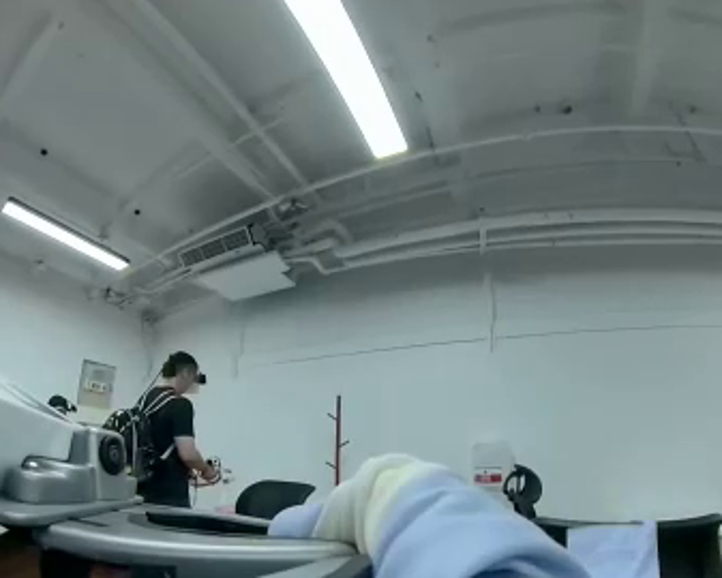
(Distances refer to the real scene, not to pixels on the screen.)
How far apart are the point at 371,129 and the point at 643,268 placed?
2.222 metres

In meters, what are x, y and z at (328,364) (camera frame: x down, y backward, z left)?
(0.655, -2.787, 0.291)

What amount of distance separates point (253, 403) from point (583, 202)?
3.452 meters

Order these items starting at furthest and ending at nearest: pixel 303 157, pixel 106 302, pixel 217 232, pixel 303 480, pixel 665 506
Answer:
pixel 106 302 > pixel 217 232 > pixel 303 157 > pixel 303 480 > pixel 665 506

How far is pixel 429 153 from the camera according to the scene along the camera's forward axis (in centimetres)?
192.4

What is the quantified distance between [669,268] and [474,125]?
1895 mm

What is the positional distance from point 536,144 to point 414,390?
7.264 ft

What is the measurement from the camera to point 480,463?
173.9 cm

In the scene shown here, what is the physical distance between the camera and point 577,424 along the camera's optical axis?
174.2cm

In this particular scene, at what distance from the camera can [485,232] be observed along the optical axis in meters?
2.148

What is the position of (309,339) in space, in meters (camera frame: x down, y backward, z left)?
(0.457, -3.015, 0.487)

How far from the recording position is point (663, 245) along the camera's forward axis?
208.2 centimetres

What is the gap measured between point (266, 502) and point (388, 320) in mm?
2066

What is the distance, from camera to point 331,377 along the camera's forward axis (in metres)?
2.720

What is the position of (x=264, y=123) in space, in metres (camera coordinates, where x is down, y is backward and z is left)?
(-1.233, -2.390, 0.699)

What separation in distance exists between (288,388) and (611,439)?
8.792ft

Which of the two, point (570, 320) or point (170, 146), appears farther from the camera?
point (170, 146)

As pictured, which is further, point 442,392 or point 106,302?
point 106,302

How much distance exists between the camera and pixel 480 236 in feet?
7.156

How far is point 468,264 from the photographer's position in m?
2.703

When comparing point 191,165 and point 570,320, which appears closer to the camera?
point 570,320

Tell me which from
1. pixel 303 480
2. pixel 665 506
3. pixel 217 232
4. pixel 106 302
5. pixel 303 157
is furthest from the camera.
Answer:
pixel 106 302

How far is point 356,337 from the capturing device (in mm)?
2809
